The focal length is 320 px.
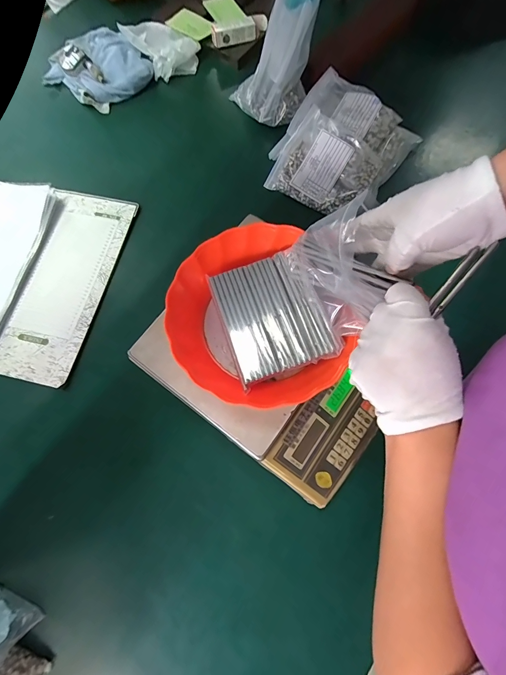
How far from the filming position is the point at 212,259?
1.281ft

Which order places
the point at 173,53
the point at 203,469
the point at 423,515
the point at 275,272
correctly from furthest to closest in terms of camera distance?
the point at 173,53 → the point at 203,469 → the point at 275,272 → the point at 423,515

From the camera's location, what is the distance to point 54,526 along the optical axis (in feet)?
1.405

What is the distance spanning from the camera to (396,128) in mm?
553

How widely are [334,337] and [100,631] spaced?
46.7 centimetres

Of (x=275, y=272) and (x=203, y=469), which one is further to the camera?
(x=203, y=469)

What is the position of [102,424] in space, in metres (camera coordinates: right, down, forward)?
(-0.224, 0.130, 0.480)

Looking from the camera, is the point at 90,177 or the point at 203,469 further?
the point at 90,177

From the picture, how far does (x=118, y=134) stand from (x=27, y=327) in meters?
0.439

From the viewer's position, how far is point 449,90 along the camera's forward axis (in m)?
0.649

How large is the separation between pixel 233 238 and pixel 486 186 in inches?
9.98

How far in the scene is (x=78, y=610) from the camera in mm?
409

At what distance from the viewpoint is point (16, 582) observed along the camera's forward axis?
416mm

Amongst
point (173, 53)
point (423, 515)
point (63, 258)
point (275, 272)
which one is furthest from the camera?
point (173, 53)

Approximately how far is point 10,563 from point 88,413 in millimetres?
198

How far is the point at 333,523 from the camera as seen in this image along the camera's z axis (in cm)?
41.5

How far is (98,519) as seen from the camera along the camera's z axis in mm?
432

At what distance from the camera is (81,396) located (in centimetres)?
48.9

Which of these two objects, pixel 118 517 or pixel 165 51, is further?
pixel 165 51

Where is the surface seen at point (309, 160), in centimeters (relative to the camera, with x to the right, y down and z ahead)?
(9.8, -30.7, 54.3)

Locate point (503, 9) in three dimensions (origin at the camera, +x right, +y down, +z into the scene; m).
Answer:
(0.522, -0.681, 0.642)

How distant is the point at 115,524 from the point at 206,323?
0.986 ft

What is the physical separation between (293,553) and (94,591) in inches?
10.21
